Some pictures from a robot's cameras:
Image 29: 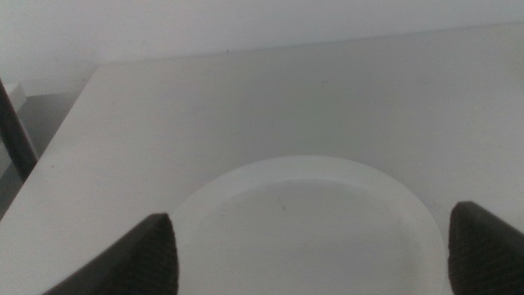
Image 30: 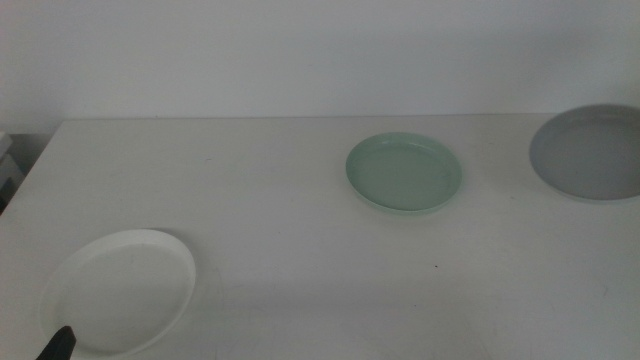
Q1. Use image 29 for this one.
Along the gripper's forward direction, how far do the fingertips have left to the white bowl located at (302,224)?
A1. Estimated 177 mm.

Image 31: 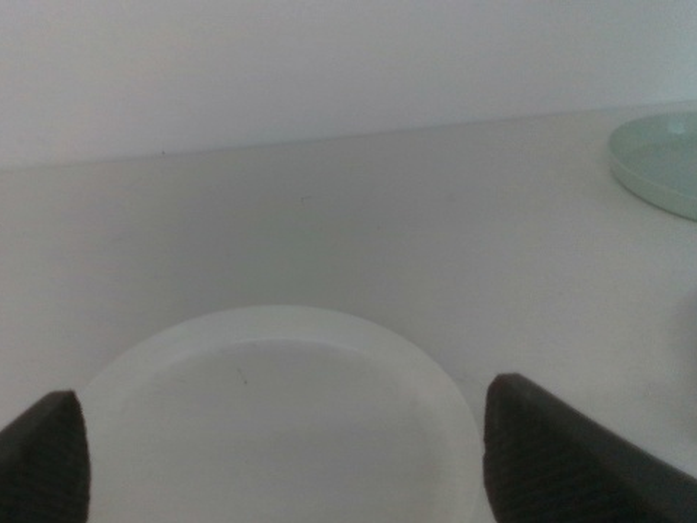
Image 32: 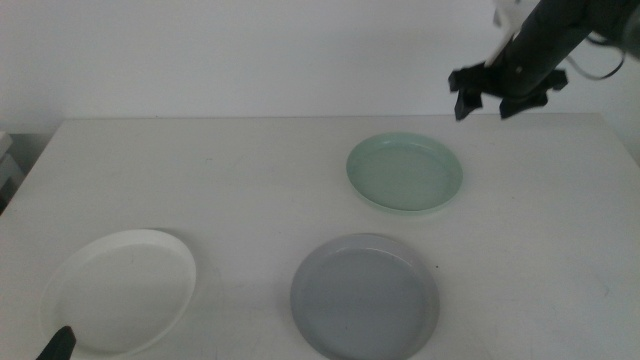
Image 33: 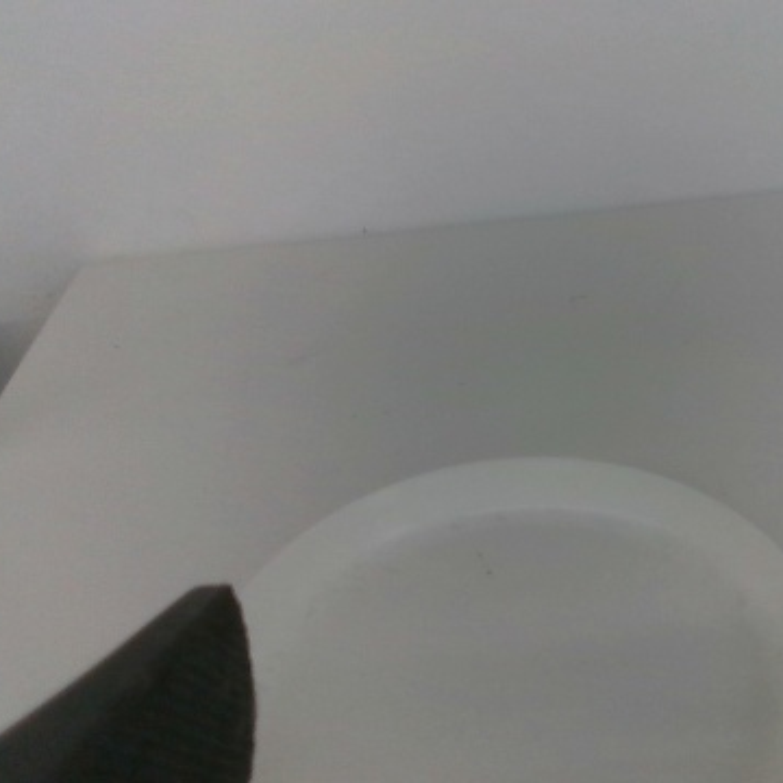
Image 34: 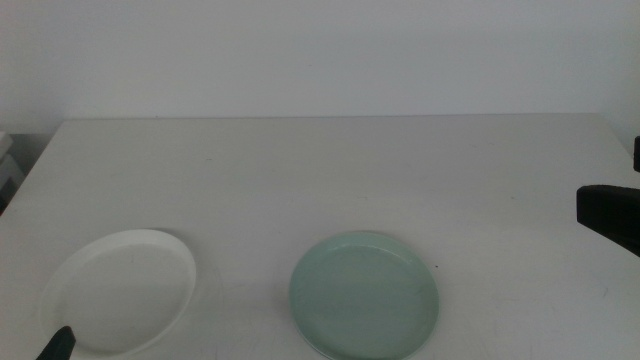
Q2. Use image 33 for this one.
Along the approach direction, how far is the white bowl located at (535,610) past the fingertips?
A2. About 178 mm along the axis.

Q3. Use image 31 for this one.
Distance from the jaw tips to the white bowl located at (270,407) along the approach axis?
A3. That'd be 176 mm.

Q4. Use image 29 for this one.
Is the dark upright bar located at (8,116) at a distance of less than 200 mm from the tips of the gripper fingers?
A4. No

